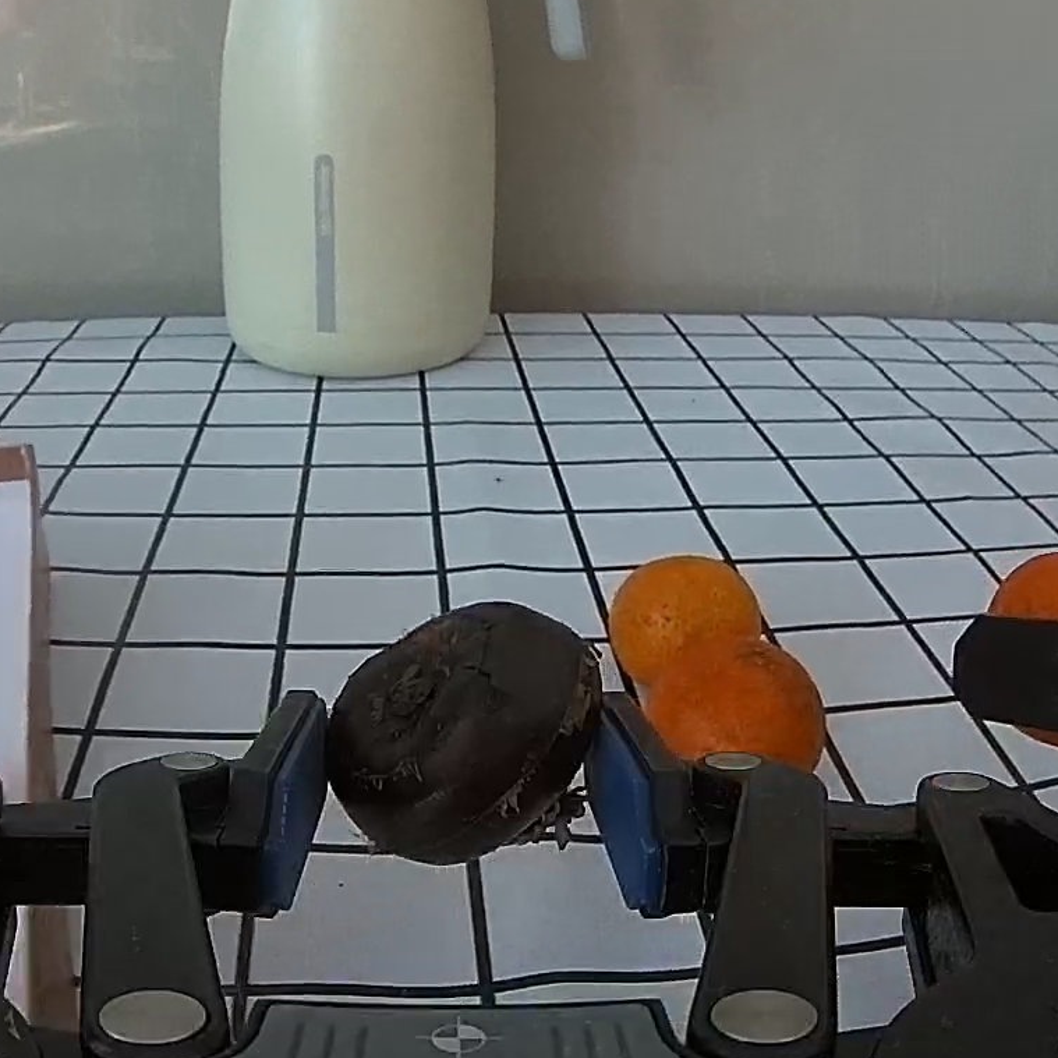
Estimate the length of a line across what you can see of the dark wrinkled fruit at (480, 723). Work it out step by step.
Physical size: about 3.8 cm
Edges: (346, 809), (593, 652)
Apparent size = sqrt((593 - 346)^2 + (809 - 652)^2) = 293 px
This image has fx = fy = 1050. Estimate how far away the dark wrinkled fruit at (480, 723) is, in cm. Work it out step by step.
Depth = focal length * physical size / apparent size = 1050 * 3.8 / 293 = 13.6 cm
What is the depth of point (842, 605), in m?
0.309
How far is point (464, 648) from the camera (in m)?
0.136
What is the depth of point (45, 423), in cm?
42.9
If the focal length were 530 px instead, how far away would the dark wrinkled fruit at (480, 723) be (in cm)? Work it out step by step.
Depth = focal length * physical size / apparent size = 530 * 3.8 / 293 = 6.9 cm
